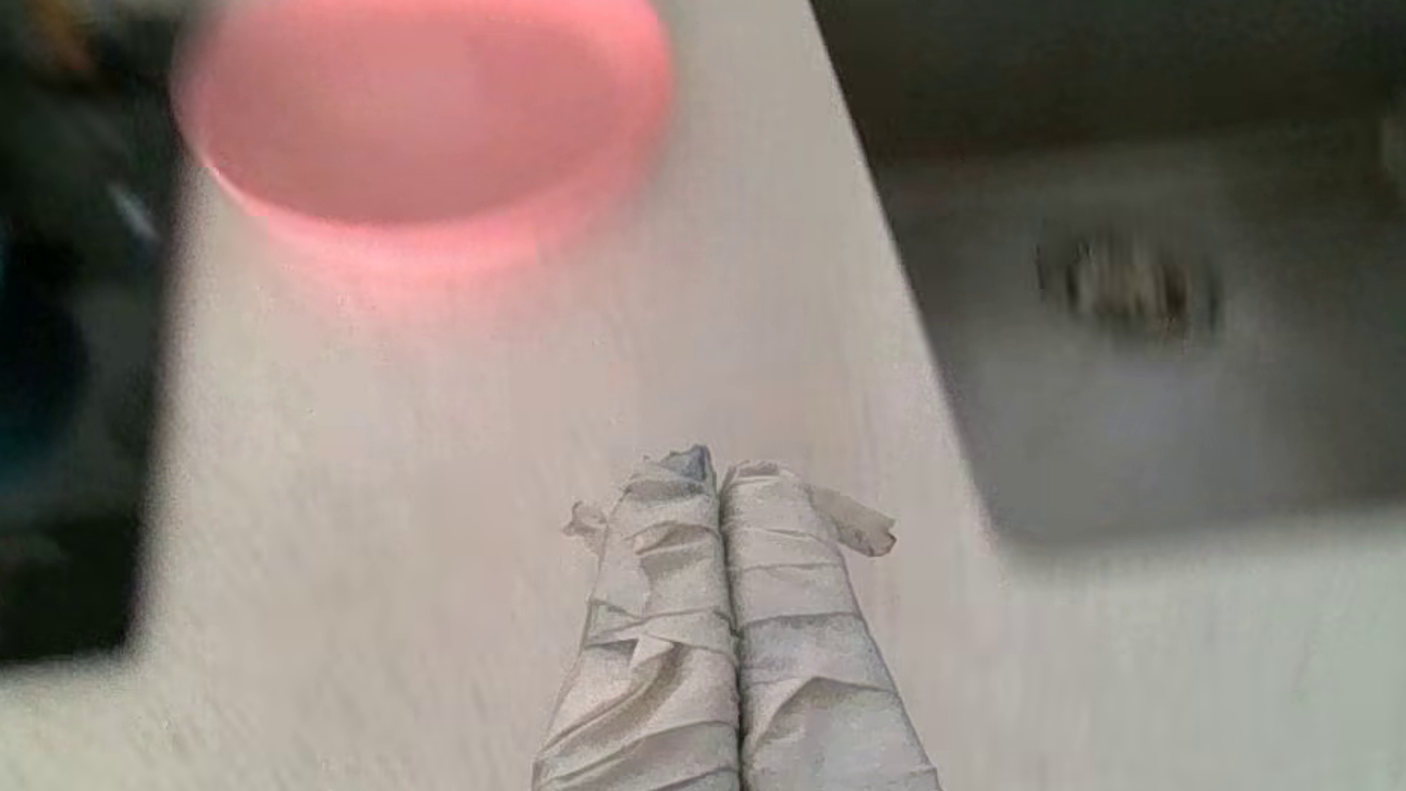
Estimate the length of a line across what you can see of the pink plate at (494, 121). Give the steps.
Actual size ≈ 18.4 cm
Edges: (183, 121), (664, 121)
Apparent size = 664 − 183 = 481 px
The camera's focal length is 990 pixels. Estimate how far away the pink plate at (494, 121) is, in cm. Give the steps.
Distance = focal length × actual size ÷ apparent size = 990 × 18.4 ÷ 481 = 37.9 cm
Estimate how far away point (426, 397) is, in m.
0.357
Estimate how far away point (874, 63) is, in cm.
62.7
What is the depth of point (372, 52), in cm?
43.2
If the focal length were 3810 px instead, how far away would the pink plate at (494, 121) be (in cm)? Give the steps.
Distance = focal length × actual size ÷ apparent size = 3810 × 18.4 ÷ 481 = 145.7 cm
